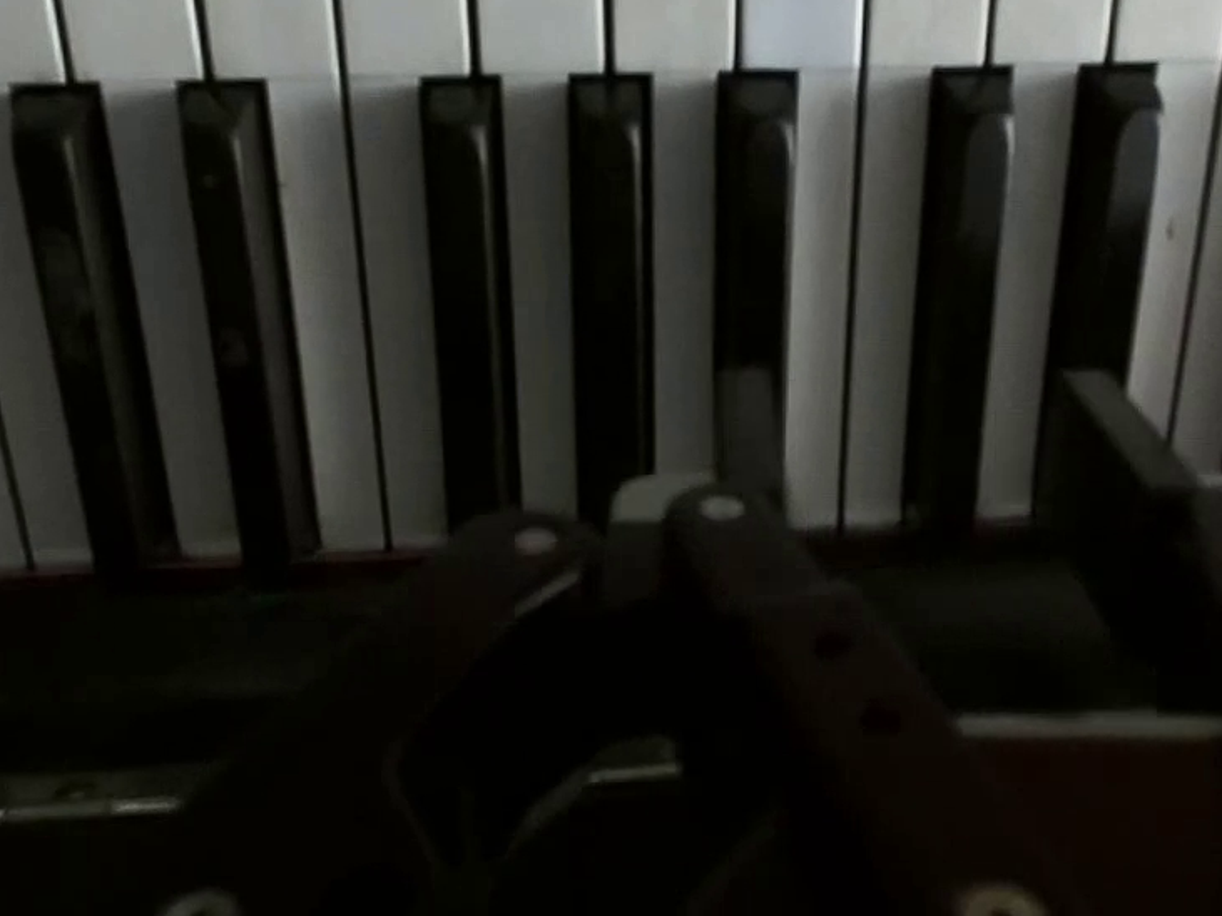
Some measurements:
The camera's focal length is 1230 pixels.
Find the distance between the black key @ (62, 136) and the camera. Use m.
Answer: 0.209 m
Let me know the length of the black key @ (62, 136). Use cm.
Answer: 9.5 cm
